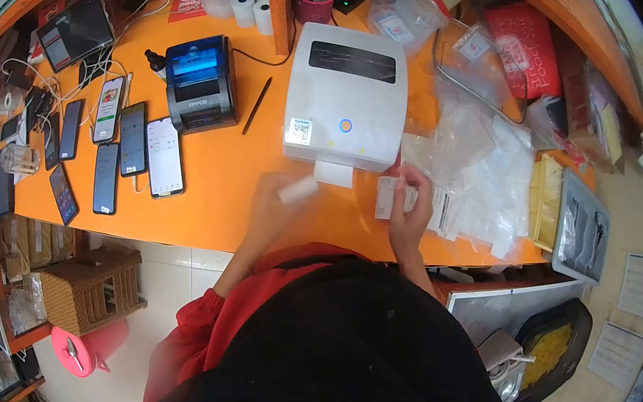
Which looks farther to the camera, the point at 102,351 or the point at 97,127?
the point at 102,351

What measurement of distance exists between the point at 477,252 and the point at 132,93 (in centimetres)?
88.2

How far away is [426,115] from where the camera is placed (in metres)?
0.520

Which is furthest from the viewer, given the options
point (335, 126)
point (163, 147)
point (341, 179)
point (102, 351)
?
point (102, 351)

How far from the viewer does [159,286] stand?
1170mm

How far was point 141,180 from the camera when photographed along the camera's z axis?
0.453 metres

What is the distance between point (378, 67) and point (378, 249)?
12.83 inches

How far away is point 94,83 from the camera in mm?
433

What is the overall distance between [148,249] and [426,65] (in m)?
1.460

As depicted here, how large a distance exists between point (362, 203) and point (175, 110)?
0.396 metres

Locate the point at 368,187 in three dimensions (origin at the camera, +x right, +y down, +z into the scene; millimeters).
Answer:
(95, -28, 519)

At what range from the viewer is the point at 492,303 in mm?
512

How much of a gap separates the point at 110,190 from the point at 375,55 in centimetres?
58.7

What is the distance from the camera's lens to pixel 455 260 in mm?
520

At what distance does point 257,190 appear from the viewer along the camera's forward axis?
40.2cm

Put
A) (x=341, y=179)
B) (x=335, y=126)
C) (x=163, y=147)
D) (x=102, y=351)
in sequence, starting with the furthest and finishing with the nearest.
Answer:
(x=102, y=351)
(x=163, y=147)
(x=341, y=179)
(x=335, y=126)

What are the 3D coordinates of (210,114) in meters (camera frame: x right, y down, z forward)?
(-0.201, -0.164, 0.437)

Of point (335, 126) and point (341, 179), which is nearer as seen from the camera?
point (335, 126)

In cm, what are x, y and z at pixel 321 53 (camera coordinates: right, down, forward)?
(0.6, -21.3, 33.7)

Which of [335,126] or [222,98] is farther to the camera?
[222,98]

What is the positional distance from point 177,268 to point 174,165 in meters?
0.984

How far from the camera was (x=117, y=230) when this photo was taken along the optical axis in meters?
0.446

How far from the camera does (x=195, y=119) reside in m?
0.438
